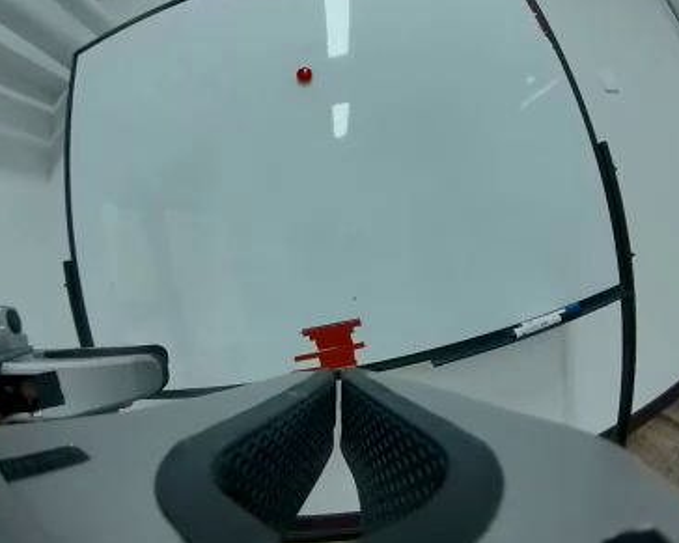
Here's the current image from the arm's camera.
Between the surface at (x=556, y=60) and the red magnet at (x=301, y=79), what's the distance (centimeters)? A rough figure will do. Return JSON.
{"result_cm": 57}
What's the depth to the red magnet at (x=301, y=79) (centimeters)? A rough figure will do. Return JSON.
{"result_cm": 45}
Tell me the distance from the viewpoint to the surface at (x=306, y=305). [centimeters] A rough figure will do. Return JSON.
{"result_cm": 49}
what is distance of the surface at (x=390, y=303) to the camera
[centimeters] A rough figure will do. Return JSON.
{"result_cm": 48}
